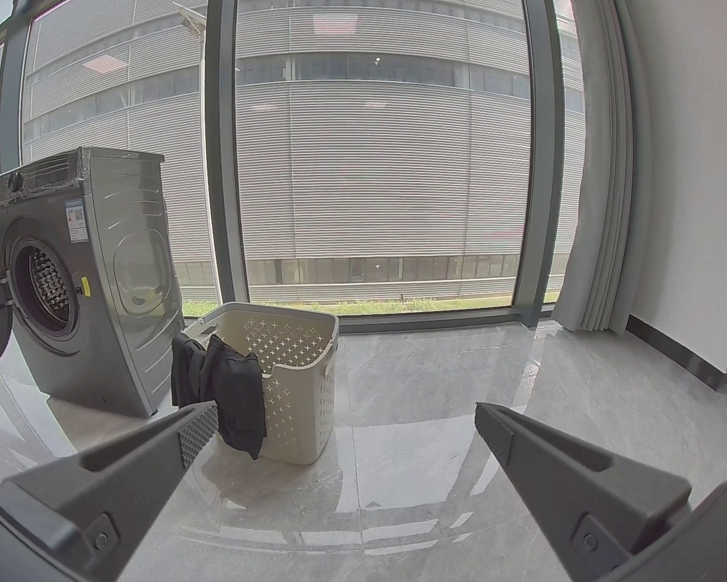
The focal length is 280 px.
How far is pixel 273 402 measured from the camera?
571 millimetres

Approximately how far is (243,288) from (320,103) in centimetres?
86.5

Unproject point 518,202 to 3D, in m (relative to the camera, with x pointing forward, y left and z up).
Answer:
(1.252, -0.781, 0.427)

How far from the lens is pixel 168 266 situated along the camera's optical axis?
0.860 m

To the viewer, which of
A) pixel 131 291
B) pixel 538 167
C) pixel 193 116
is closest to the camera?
pixel 131 291

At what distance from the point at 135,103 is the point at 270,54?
666mm

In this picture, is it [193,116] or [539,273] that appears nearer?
[193,116]

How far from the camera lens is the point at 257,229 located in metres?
1.127

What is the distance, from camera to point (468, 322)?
138.9cm

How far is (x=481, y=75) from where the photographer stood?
3.248ft

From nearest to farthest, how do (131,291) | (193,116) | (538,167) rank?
1. (131,291)
2. (193,116)
3. (538,167)

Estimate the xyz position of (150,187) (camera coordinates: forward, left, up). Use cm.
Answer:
(71.3, 69.5, 33.0)

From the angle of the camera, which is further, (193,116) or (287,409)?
(193,116)

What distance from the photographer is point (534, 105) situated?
1.057 meters

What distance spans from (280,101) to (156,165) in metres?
0.548

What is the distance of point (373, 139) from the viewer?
1051 millimetres

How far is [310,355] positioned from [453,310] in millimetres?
896

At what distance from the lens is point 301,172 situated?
1.061m

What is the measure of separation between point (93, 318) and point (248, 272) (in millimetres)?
696

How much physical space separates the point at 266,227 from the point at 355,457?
36.81 inches

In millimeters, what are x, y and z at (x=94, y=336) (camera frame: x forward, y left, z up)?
(576, 757, -149)

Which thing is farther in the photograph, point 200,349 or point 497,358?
point 497,358

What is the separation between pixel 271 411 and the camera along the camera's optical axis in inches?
22.99
